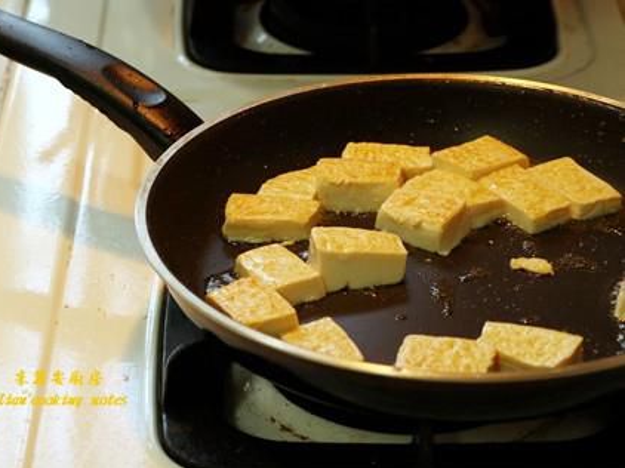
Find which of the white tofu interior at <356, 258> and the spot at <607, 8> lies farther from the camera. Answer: spot at <607, 8>
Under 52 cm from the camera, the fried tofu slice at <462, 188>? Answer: No
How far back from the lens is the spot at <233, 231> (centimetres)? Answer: 69.9
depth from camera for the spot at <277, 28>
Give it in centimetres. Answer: 88.9
